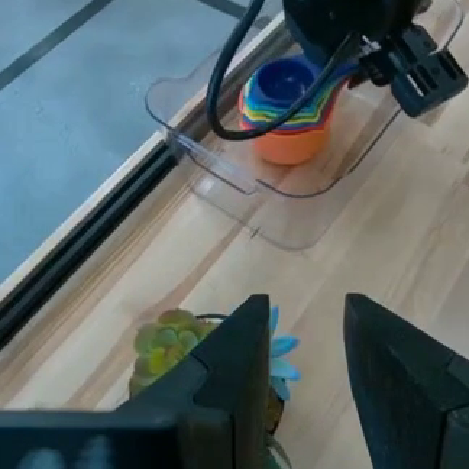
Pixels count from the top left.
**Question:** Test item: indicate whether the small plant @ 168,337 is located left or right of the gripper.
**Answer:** Left.

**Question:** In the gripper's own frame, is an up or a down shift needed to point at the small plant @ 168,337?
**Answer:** Down.

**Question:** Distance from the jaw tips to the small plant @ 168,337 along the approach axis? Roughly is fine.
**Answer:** About 16 cm.

